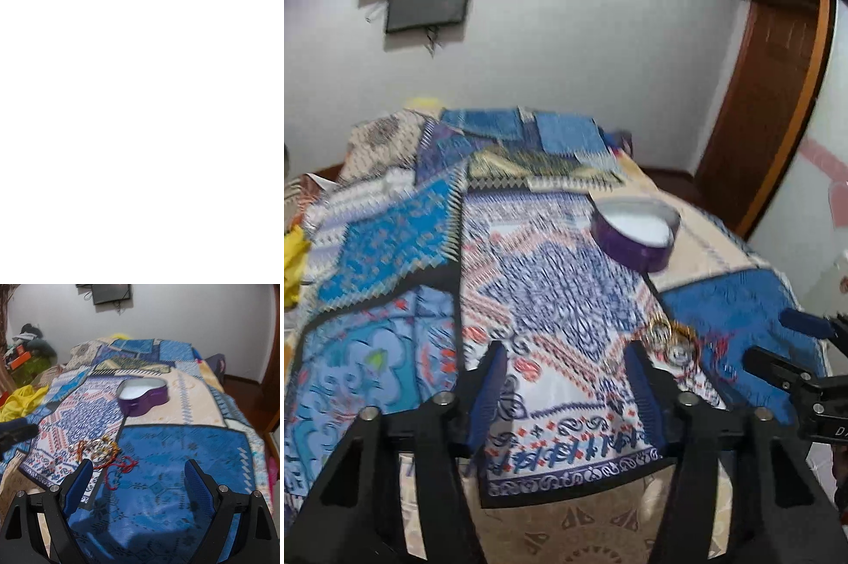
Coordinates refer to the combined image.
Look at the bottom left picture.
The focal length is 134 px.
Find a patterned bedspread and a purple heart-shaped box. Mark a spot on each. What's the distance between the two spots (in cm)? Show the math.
Patterned bedspread: pixel (174, 456), depth: about 15.5 cm
Purple heart-shaped box: pixel (142, 398), depth: about 21.5 cm
Difference across the image: about 9.0 cm
Depth difference = 21.5 - 15.5 = 6.0 cm
Straight-line distance = sqrt(difference across the image^2 + depth difference^2) = sqrt(9.0^2 + 6.0^2) = 10.8 cm
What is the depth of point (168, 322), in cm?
107.3
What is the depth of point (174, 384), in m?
0.293
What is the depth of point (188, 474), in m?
0.105
